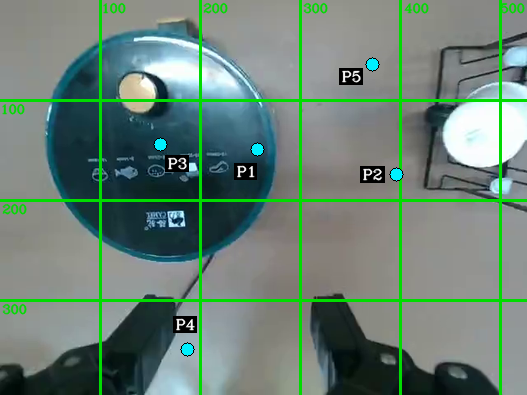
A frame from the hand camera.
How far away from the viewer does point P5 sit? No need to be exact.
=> ~50 cm.
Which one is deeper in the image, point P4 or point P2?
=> Point P4.
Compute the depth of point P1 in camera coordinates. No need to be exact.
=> ~29 cm.
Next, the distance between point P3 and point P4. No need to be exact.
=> ~51 cm.
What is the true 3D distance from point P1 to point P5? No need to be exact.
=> ~33 cm.
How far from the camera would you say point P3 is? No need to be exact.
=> ~28 cm.
